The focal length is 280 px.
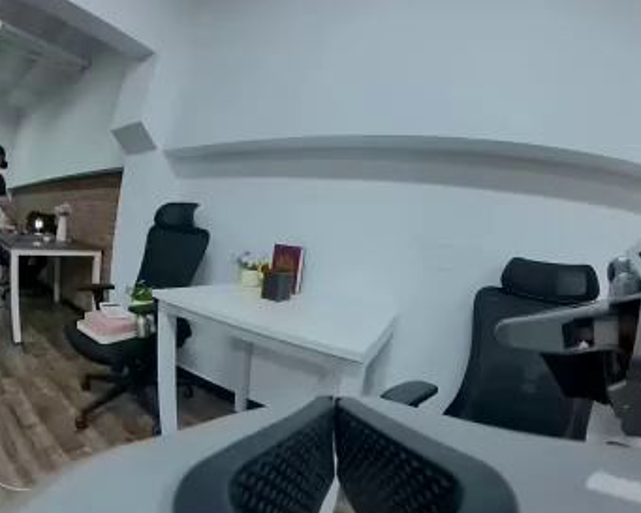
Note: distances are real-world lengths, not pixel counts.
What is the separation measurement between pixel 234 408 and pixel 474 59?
2.139 metres

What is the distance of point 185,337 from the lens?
4.888ft

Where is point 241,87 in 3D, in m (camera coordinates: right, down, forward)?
(-0.437, -0.927, 1.404)

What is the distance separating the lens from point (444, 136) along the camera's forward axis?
100.4 centimetres

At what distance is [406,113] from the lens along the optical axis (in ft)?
3.484

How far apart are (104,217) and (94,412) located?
1.773 metres

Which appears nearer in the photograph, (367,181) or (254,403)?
(367,181)

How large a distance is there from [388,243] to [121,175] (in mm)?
2316

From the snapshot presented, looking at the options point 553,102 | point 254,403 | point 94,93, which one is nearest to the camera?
point 553,102

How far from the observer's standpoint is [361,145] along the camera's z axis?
1255 mm

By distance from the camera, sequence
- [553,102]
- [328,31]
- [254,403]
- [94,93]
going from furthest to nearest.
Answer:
[94,93] > [254,403] > [328,31] > [553,102]

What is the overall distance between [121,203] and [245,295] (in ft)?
4.534

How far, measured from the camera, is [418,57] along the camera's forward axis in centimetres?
105.1

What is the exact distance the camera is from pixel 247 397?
1491 mm

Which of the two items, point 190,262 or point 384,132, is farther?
point 190,262

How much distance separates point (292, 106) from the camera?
1269 millimetres

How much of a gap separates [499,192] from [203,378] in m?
1.900

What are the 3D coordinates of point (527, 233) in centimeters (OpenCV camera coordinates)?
(84.5, -9.6, 100.0)

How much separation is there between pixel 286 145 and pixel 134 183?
113.7 centimetres

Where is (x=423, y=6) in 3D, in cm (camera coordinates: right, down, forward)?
(47.5, -119.1, 104.1)

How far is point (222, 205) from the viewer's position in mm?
1614

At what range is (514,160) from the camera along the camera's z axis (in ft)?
3.360

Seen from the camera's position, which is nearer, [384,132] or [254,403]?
[384,132]
